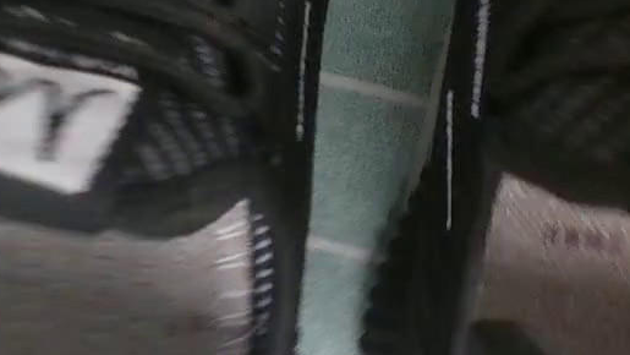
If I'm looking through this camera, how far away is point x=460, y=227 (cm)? That's 20.1cm.
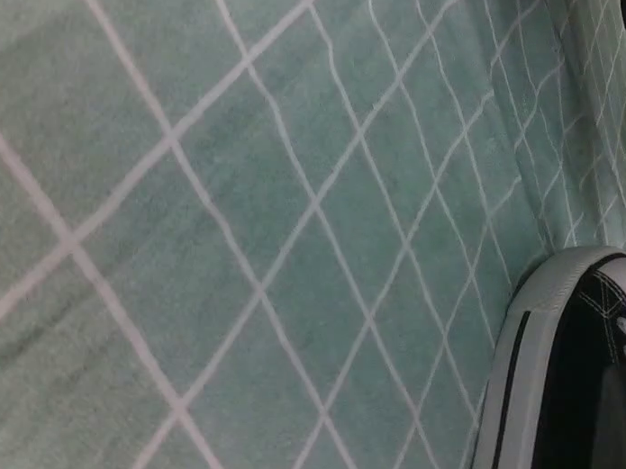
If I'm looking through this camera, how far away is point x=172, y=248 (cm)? That's 18.6cm.
